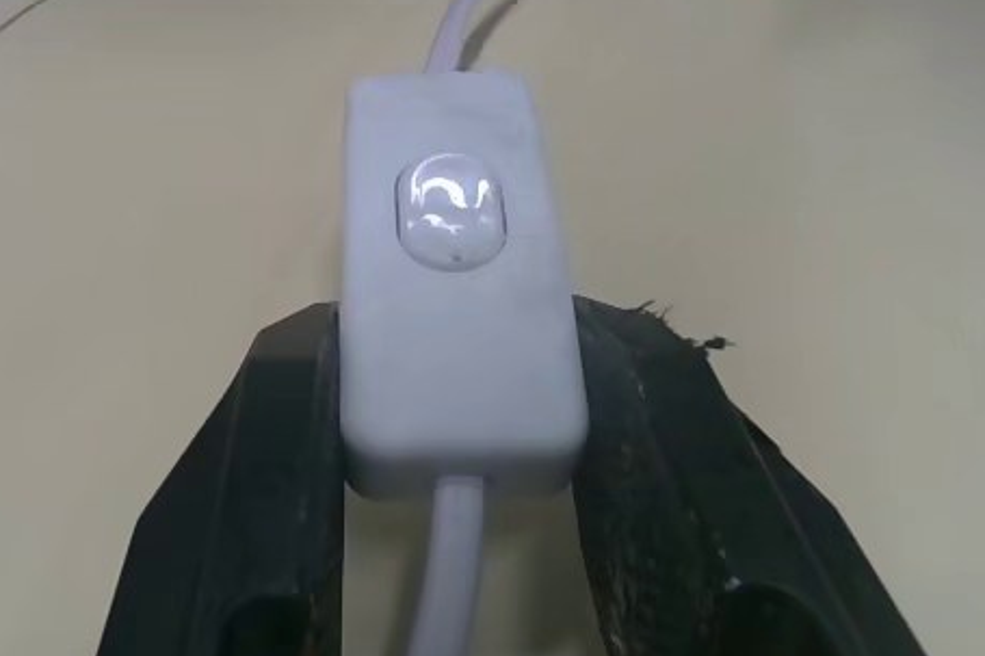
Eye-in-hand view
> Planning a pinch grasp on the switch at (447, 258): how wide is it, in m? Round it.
approx. 0.02 m
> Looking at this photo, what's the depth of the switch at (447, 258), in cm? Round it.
approx. 9 cm
